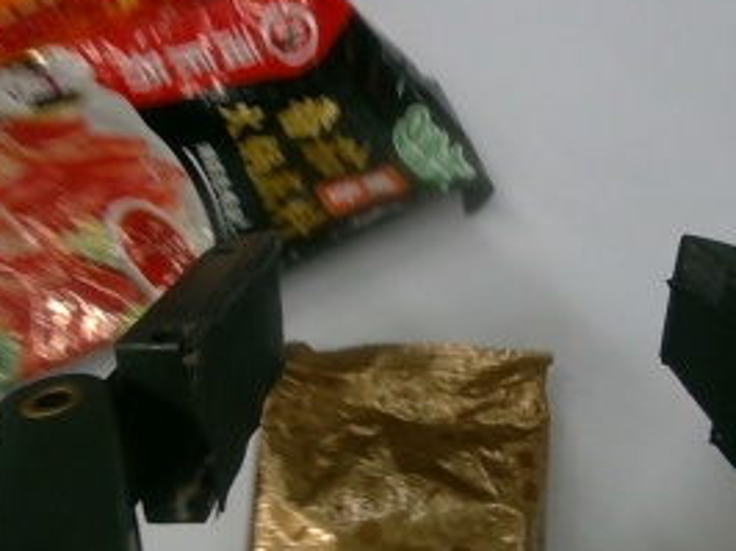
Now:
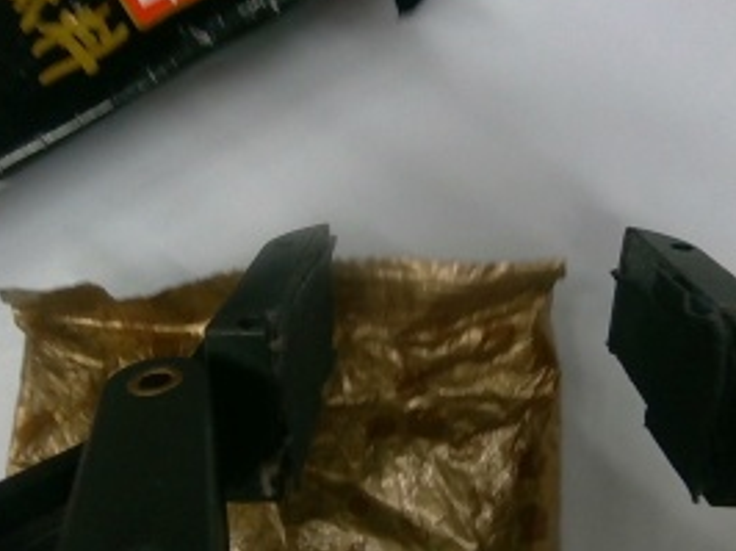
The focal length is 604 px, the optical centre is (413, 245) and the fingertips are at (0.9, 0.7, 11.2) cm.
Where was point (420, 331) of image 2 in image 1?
[471, 388]
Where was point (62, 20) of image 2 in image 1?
[288, 206]
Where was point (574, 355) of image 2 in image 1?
[559, 418]
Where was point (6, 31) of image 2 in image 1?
[258, 209]
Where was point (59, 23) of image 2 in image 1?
[287, 207]
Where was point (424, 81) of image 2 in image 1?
[481, 253]
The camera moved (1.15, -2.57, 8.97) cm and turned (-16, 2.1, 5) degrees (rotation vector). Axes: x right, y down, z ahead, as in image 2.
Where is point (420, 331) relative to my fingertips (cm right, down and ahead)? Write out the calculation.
Match in image 1: (471, 388)
Lens distortion: small
Corrected for the turn = (471, 388) rotated by (16, -2.1, -5) degrees = (452, 212)
Shift in y = 212 - 331 = -119 px
Pixels from centre = 212 - 245 = -33 px
Depth = (focal length * move down - pixels from centre * move ahead) / shift = (604 * (-2.57) - (-33) * 8.97) / (-119) = (-1552.28 - (-296.01)) / (-119) = -1256.27 / (-119) = 10.6 cm
Right of the camera = (x - centre x) * depth / focal length = (420 - 413) * 10.6 / 604 = 0.1 cm
Down from the camera = (y - centre y) * depth / focal length = (331 - 245) * 10.6 / 604 = 1.5 cm
Offset = (right, down, depth) - fingertips = (0.1, 1.5, 10.6) - (0.9, 0.7, 11.2) = (-0.8, 0.8, -0.6) cm
Would the fingertips close on that exact spot? yes
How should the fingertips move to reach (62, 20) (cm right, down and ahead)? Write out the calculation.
Match in image 1: (288, 206)
Lens distortion: small
Corrected for the turn = (288, 206) rotated by (16, -2.1, -5) degrees = (246, 41)
Shift in x = 246 - 62 = 184 px
Pixels from centre = 246 - 413 = -167 px
Depth = (focal length * move right - pixels from centre * move ahead) / shift = (604 * 1.15 - (-167) * 8.97) / 184 = (694.6 - (-1497.99)) / 184 = 2192.59 / 184 = 11.9 cm
Right of the camera = (x - centre x) * depth / focal length = (62 - 413) * 11.9 / 604 = -6.9 cm
Down from the camera = (y - centre y) * depth / focal length = (20 - 245) * 11.9 / 604 = -4.4 cm
Offset = (right, down, depth) - fingertips = (-6.9, -4.4, 11.9) - (0.9, 0.7, 11.2) = (-7.8, -5.1, 0.7) cm
Would the fingertips close on that exact spot? no
